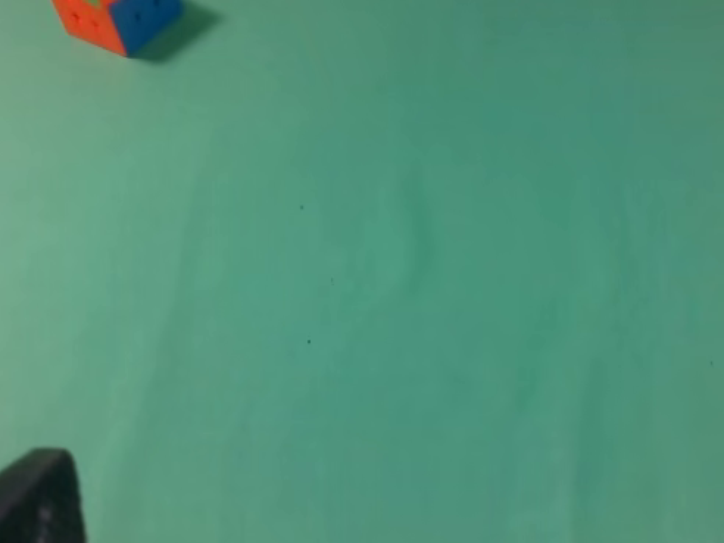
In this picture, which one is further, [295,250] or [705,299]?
[295,250]

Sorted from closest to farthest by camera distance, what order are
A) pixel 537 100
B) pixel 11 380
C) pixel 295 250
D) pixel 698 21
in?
1. pixel 11 380
2. pixel 295 250
3. pixel 537 100
4. pixel 698 21

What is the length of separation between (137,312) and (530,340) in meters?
0.200

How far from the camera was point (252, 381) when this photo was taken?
436 mm

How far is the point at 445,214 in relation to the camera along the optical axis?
1.628 ft

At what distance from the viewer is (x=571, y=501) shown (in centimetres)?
38.6

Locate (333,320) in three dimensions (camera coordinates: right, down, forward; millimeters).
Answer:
(-15, 25, 455)

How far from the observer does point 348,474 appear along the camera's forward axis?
1.317 feet

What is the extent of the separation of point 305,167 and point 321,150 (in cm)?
1.6

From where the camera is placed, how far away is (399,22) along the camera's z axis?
2.000ft

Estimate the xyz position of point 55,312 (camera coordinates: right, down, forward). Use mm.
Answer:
(-158, 21, 470)

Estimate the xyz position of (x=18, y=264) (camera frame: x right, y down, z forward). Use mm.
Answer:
(-185, -4, 493)

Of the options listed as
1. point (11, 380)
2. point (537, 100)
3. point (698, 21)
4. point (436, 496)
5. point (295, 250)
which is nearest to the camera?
point (436, 496)

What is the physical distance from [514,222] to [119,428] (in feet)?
0.751

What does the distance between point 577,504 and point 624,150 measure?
0.738 ft

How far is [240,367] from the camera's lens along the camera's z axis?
44.1 cm

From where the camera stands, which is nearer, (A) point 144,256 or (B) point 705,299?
(B) point 705,299

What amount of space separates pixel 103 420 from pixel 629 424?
0.797ft

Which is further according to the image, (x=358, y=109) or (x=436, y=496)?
(x=358, y=109)

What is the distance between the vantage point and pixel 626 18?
59.8 cm

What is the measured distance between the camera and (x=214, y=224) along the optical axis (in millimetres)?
503

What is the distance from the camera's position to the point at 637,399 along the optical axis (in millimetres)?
414

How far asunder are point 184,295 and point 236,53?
20.1 centimetres
